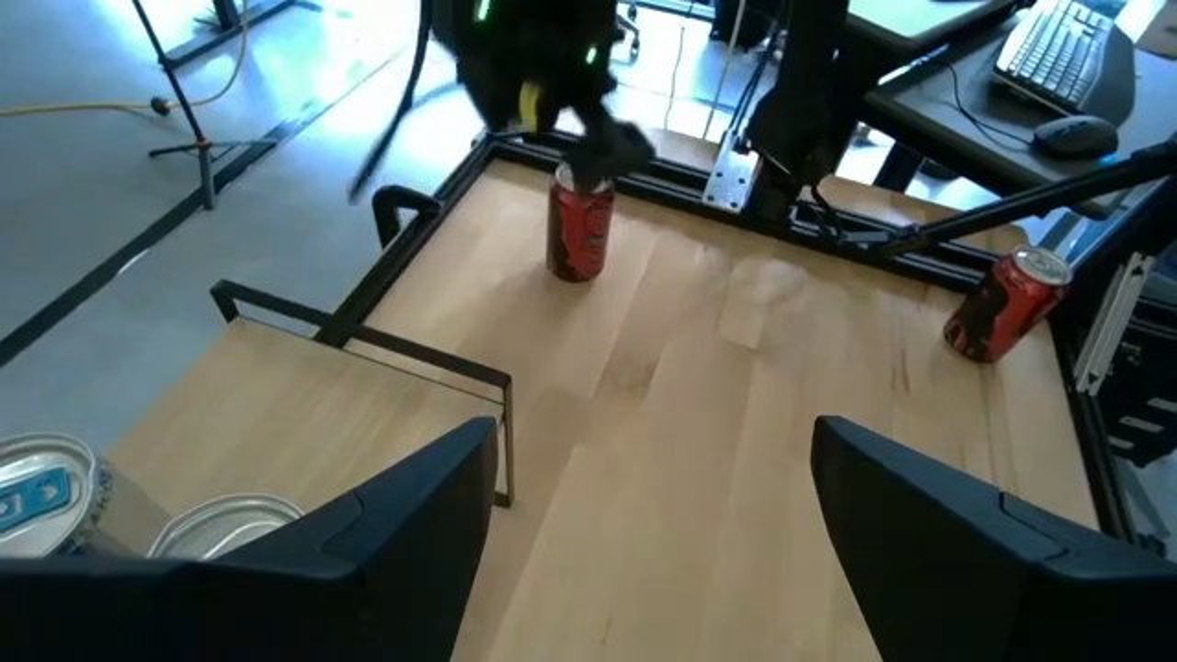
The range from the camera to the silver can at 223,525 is 18.9 cm.
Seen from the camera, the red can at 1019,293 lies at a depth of 57.4 cm.
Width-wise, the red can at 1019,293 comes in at 6.4 cm.
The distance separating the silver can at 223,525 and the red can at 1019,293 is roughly 66.5 cm.
